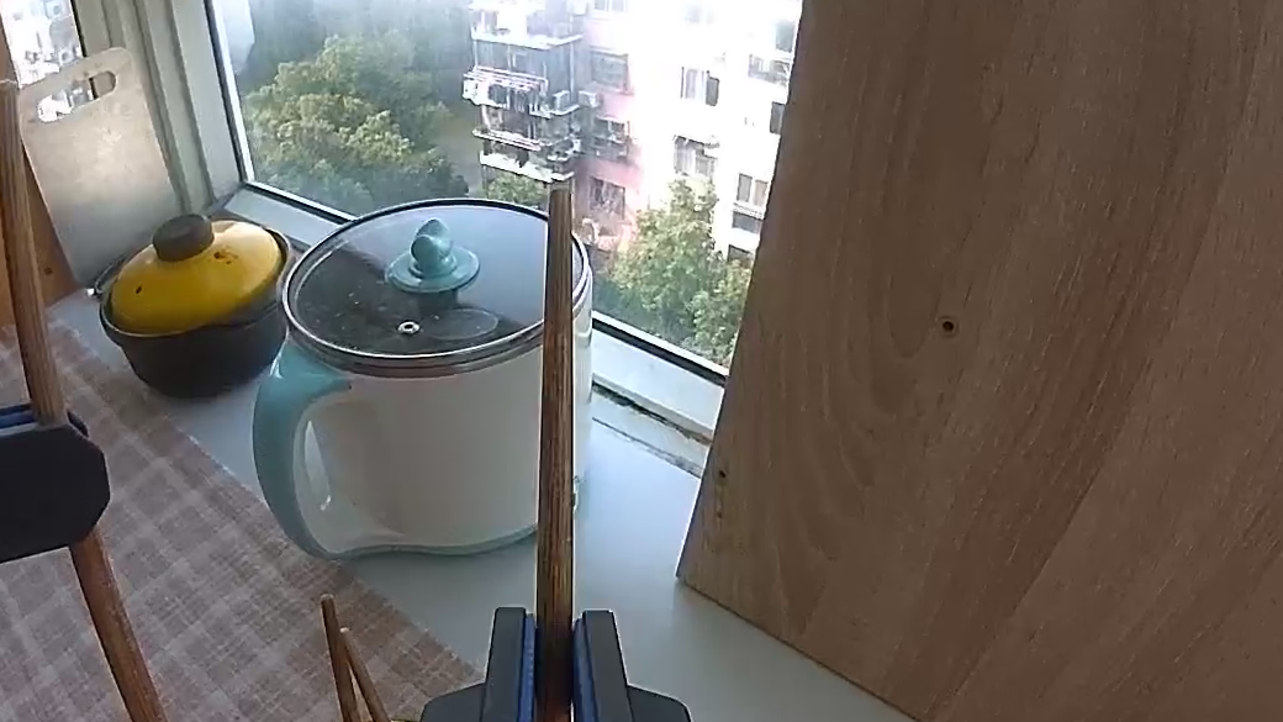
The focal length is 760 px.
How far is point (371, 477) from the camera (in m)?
0.397
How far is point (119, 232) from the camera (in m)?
0.722
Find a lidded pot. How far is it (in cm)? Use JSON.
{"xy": [436, 388], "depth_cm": 35.8}
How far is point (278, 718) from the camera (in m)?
0.369
